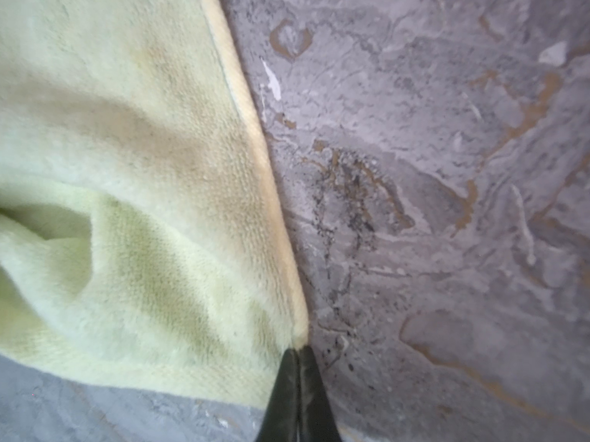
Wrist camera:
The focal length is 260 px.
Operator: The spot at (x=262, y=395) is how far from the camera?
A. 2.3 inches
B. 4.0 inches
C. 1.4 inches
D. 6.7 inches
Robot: B
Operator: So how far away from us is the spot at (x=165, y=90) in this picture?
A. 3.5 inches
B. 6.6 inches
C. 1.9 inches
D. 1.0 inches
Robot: A
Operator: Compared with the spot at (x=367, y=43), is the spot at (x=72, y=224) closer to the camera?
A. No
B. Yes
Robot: A
